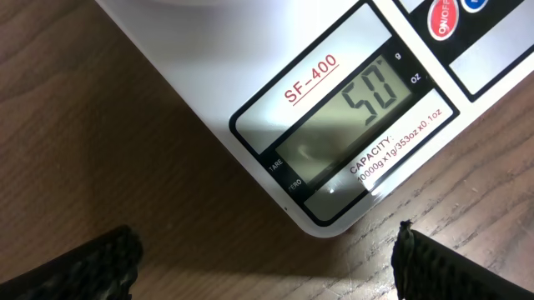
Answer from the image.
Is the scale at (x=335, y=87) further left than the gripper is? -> nope
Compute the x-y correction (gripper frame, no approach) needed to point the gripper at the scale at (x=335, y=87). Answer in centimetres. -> To line the gripper up with the scale at (x=335, y=87) in its own frame, it should move 2.5 centimetres right and 4.9 centimetres up.
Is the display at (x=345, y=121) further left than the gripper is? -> nope
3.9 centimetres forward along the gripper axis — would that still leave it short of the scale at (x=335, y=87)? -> nope
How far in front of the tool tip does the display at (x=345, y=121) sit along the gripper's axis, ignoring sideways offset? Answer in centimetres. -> Projected onto the approach axis, the distance from the fingertips to the display at (x=345, y=121) comes to 2.4 centimetres.
